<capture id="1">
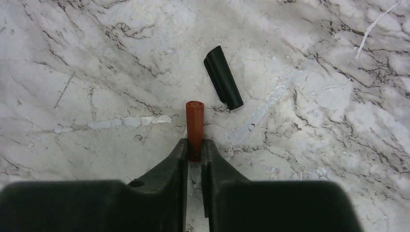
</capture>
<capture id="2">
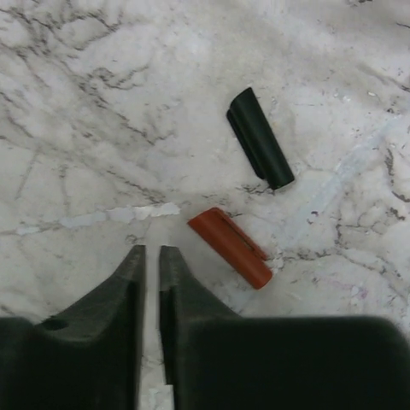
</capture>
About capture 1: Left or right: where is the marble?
left
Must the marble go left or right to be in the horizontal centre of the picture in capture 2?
right
